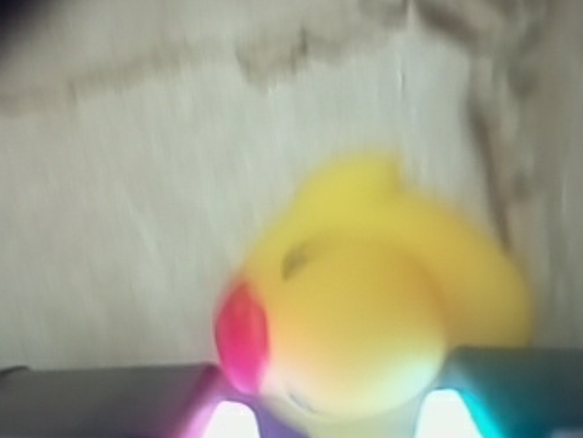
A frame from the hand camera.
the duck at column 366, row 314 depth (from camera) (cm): 7.4
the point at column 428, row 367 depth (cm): 7.2
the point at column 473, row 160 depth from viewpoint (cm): 7.5
